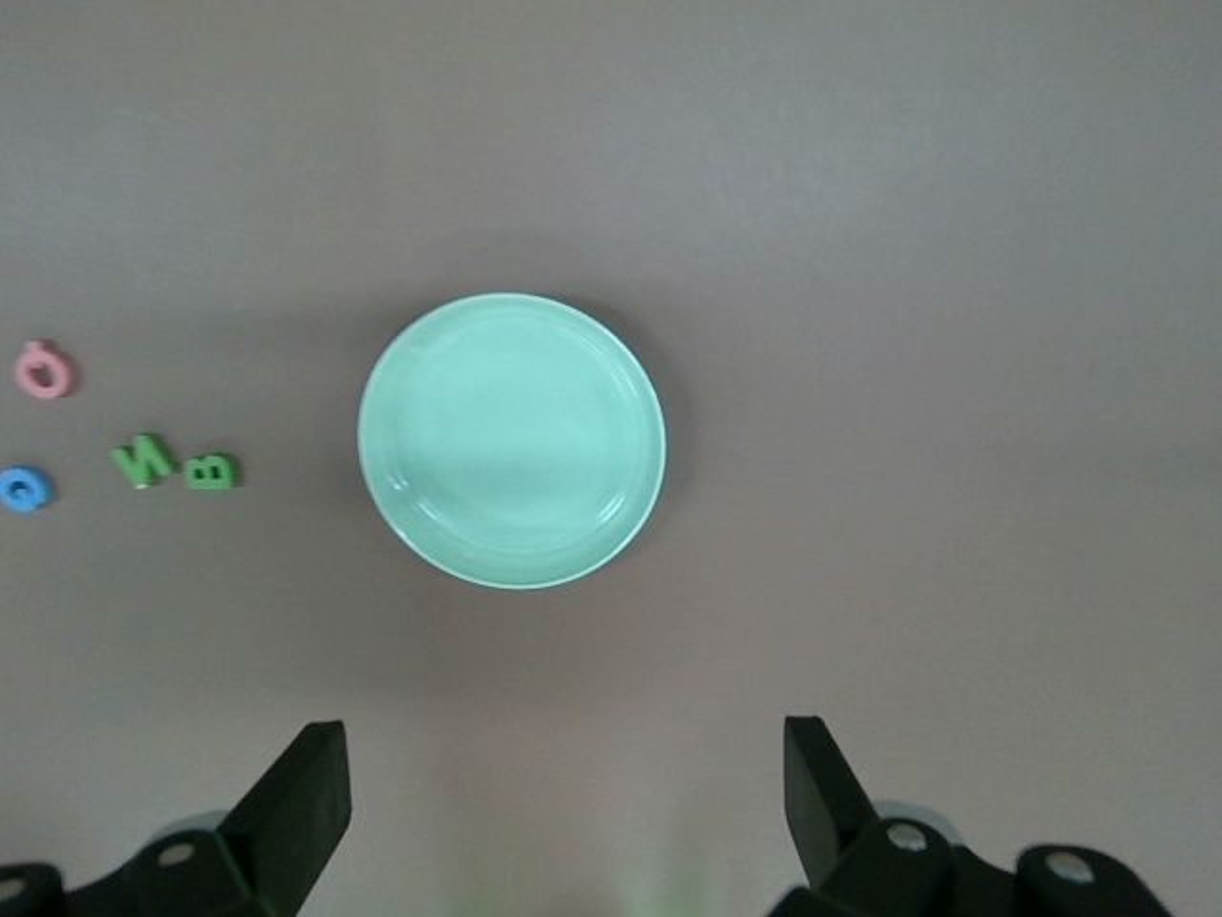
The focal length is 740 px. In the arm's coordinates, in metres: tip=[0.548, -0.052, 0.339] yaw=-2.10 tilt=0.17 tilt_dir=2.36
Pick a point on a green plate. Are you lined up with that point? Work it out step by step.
Green plate: at (510, 440)
Going straight down, the gripper lands at: (615, 407)
Error right in the picture ≈ -0.072 m
Error up in the picture ≈ -0.022 m
Picture right, in the arm's axes = (cos(yaw), sin(yaw)) = (cos(-2.10), sin(-2.10)) = (-0.505, -0.863)
Picture up, in the arm's axes = (-sin(yaw), cos(yaw)) = (0.863, -0.505)
Move = error right · picture right + error up · picture up = -0.072 · (-0.505, -0.863) + (-0.022) · (0.863, -0.505) = (0.017, 0.073) m
New position = tip + move = (0.548, -0.052) + (0.017, 0.073) = (0.565, 0.021) m
Length of the move = √(0.017² + 0.073²) = 0.075 m
Lined up (within 0.02 m)? 0.075 ≥ 0.02, so no
